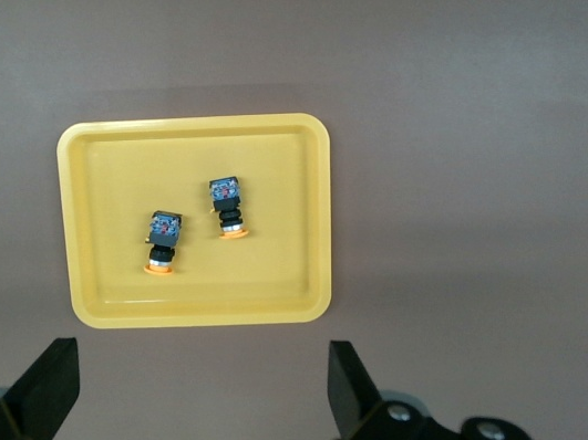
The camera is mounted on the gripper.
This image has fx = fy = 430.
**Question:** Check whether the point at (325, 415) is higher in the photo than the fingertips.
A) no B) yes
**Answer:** A

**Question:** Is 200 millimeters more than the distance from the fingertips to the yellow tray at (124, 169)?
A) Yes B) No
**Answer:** B

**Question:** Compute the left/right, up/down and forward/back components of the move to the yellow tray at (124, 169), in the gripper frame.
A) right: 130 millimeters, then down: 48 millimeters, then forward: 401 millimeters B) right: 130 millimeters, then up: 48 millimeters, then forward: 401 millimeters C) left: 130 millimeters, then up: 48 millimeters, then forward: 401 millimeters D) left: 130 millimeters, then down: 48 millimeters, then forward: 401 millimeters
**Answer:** C

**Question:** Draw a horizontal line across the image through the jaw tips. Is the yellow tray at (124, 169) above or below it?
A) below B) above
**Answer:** B

